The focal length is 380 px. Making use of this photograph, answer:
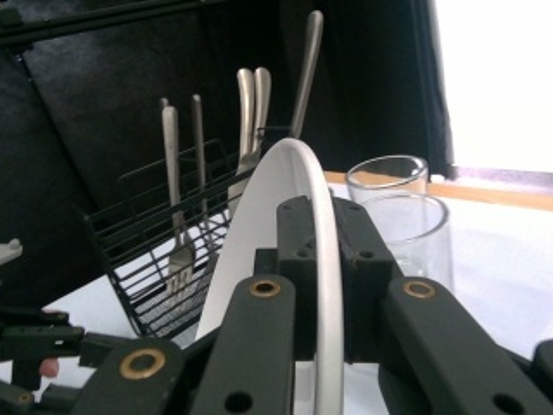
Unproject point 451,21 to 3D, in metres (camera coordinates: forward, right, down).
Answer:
(1.637, 0.780, -0.826)

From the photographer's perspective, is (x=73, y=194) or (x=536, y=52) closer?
(x=73, y=194)

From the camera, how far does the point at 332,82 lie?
5.030 feet

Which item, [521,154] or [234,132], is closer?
[234,132]

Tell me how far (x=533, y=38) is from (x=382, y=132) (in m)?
0.675

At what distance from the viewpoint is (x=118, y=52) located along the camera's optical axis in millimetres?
1108

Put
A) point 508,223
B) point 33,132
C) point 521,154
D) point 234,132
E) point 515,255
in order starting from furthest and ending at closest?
point 521,154 → point 234,132 → point 33,132 → point 508,223 → point 515,255

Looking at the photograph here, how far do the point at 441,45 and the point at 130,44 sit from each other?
4.515 ft

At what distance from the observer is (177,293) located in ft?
1.184

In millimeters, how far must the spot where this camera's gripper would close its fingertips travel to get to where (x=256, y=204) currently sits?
95

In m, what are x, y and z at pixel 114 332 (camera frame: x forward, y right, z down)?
(0.391, -0.167, 0.130)

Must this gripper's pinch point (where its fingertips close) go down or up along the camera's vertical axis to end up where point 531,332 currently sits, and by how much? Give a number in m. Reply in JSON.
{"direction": "down", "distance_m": 0.079}

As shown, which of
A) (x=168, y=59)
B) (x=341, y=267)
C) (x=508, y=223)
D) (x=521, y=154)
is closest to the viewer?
(x=341, y=267)

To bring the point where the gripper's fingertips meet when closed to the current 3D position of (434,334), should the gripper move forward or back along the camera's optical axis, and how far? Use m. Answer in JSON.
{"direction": "back", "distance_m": 0.053}

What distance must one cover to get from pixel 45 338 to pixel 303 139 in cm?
140.0

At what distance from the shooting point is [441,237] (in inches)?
7.89

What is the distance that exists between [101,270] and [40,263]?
17.5cm

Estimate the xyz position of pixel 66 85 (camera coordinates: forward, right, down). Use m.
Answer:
(1.069, -0.593, -0.345)

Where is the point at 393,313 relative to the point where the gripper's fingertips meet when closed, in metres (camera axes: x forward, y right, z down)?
(-0.043, 0.010, 0.014)

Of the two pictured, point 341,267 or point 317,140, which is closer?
point 341,267

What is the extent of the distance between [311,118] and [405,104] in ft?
1.242

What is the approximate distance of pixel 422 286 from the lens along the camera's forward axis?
74 millimetres

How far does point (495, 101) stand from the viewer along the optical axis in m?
1.648

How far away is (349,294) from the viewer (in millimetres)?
79

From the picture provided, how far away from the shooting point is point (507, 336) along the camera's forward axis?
252 mm

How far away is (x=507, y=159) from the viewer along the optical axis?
172.2 centimetres

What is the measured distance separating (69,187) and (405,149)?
47.08 inches
